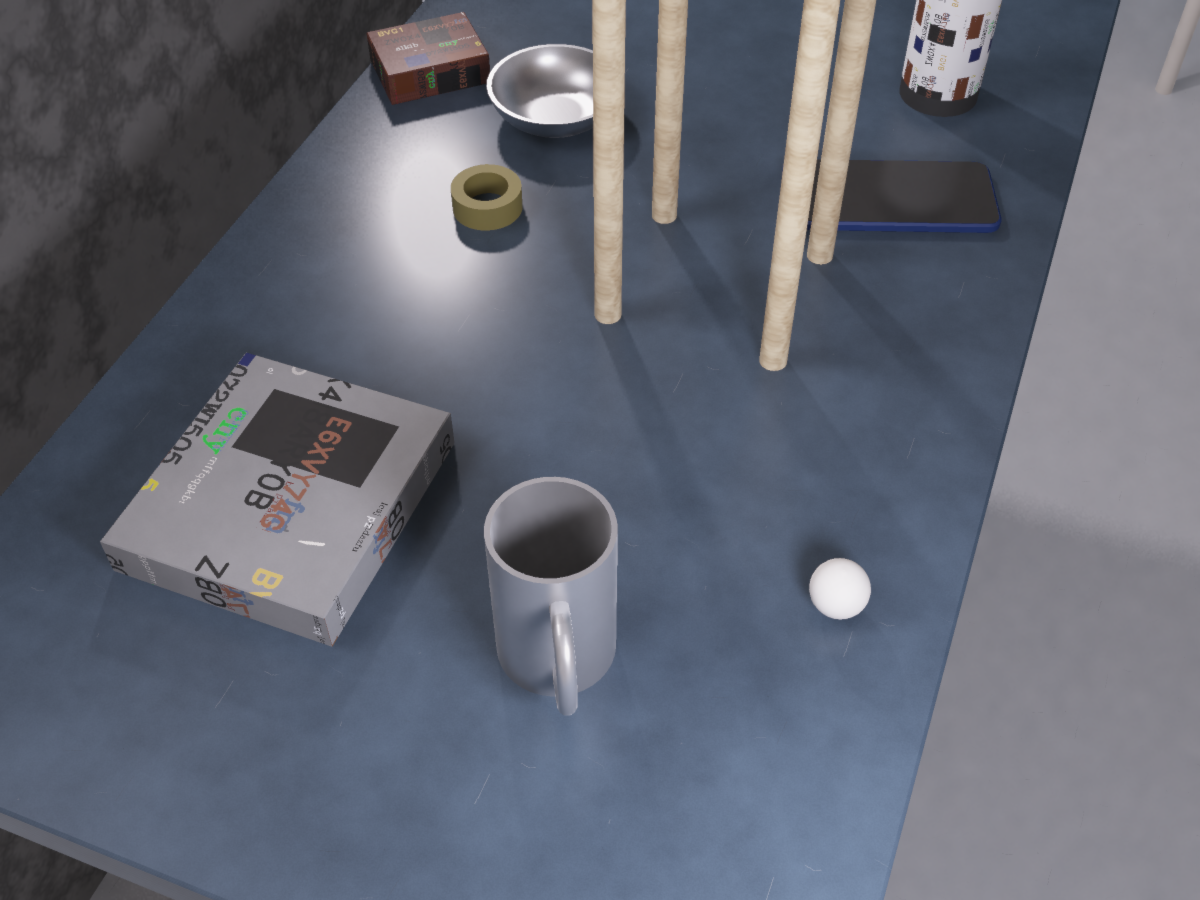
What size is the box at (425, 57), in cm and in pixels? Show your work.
Physical size ≈ 8.7 cm
Endpoints: (375, 69), (483, 45)
Size in pixels = sqrt((483 - 375)^2 + (69 - 45)^2) = 111 px
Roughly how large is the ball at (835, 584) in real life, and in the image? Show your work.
Physical size ≈ 3.3 cm
Endpoints: (818, 567), (861, 610)
Size in pixels = sqrt((861 - 818)^2 + (610 - 567)^2) = 61 px
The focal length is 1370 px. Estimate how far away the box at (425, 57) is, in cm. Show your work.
Distance from the camera = focal length * physical size / size in pixels = 1370 * 8.7 / 111 = 107.4 cm
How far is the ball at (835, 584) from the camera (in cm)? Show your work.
Distance from the camera = focal length * physical size / size in pixels = 1370 * 3.3 / 61 = 74.1 cm
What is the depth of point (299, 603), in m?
0.735
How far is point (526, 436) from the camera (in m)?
0.850
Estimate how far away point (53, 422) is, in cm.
117.9
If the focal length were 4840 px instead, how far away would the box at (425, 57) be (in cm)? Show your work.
Distance from the camera = focal length * physical size / size in pixels = 4840 * 8.7 / 111 = 379.4 cm
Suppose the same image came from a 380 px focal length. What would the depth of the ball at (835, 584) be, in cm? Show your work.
Distance from the camera = focal length * physical size / size in pixels = 380 * 3.3 / 61 = 20.6 cm
